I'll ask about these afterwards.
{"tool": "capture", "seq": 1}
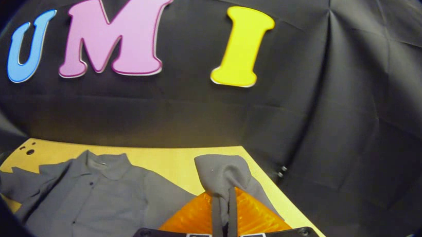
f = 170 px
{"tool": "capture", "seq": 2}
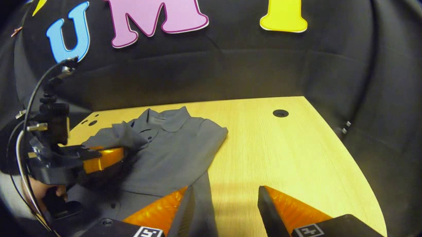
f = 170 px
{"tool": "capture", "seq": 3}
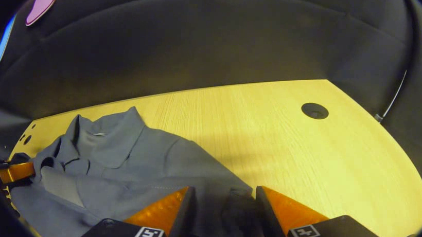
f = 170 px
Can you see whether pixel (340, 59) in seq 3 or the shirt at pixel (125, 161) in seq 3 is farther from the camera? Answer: Pixel (340, 59) in seq 3
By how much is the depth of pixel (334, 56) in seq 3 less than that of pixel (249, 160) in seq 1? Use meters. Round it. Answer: 0.32 m
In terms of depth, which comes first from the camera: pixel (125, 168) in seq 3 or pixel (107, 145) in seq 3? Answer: Pixel (125, 168) in seq 3
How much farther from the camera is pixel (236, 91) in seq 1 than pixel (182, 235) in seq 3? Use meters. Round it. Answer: 0.48 m
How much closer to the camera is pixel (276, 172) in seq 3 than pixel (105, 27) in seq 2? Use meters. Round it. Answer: 0.23 m
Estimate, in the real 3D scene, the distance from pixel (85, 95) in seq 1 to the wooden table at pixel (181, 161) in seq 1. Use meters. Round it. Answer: 0.42 m
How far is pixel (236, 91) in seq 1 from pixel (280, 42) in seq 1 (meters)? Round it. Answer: 0.26 m
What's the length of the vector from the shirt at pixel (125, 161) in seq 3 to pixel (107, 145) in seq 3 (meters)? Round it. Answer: 0.06 m
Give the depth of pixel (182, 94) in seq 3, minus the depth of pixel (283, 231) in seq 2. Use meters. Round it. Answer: 0.29 m
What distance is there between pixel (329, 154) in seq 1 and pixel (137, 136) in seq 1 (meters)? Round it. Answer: 0.75 m
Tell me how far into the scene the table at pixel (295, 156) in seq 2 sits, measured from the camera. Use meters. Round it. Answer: 0.34 m
